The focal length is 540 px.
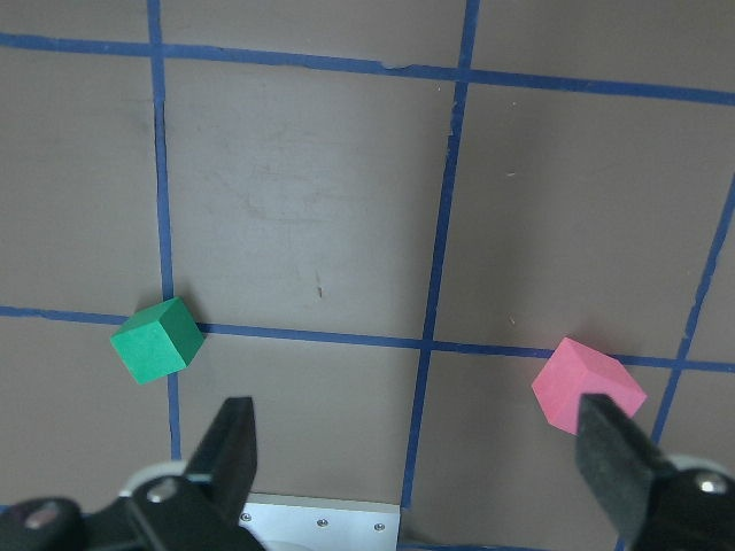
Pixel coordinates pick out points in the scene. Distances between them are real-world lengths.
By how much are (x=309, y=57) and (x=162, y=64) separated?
0.114 meters

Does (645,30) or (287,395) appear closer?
(645,30)

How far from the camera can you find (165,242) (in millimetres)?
462

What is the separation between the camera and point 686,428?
524 mm

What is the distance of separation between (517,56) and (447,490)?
1.361ft

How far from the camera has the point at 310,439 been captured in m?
0.529

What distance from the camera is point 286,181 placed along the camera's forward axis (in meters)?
0.444

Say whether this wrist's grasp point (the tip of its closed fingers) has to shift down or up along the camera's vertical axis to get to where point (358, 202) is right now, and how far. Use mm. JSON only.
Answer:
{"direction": "up", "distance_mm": 98}

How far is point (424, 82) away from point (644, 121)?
17.9 cm

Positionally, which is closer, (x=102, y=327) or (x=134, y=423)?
(x=102, y=327)

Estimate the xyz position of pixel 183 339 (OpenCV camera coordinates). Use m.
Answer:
(-0.164, 0.056, 0.456)

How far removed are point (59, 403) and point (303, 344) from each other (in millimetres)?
248

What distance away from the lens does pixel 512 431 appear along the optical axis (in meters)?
0.526

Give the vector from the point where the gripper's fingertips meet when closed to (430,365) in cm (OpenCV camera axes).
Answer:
(3.9, 4.7, 34.3)

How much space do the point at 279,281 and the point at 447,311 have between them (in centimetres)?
15.2

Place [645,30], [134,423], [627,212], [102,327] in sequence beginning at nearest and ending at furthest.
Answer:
[645,30]
[627,212]
[102,327]
[134,423]

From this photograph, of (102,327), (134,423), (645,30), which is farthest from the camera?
(134,423)

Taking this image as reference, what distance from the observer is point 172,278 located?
0.473 m

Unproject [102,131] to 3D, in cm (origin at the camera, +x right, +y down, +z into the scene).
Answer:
(-22.0, -11.5, 43.1)

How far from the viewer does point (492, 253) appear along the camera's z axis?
0.464 meters

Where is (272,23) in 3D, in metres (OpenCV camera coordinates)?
(-0.078, -0.188, 0.404)

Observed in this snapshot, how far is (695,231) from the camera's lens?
457 mm

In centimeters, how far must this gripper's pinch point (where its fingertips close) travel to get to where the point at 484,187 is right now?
31.6

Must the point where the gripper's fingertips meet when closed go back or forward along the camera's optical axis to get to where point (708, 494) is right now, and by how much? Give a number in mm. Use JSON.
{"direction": "back", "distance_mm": 65}

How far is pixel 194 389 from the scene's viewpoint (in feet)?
1.675

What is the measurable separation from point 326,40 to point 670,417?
1.527 ft

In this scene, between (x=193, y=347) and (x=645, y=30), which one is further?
(x=193, y=347)
